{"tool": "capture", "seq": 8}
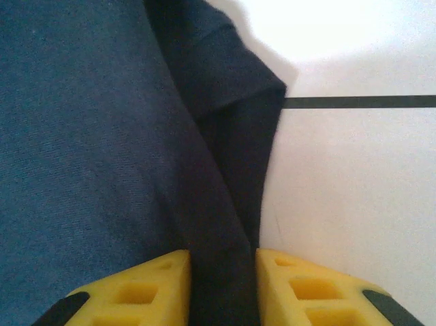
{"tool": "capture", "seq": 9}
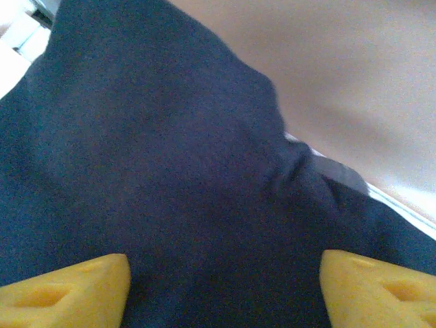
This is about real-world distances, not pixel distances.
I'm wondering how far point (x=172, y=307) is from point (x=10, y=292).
50 mm
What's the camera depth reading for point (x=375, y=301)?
61 mm
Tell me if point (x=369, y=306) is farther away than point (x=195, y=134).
Nope
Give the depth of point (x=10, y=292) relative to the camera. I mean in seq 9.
66 mm
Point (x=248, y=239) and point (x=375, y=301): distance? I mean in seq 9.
50 mm
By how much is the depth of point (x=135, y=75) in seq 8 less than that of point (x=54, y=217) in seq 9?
23 mm
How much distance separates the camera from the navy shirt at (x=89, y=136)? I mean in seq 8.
95 mm
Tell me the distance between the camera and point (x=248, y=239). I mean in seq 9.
104 mm
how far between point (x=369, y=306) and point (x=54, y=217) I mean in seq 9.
116 mm
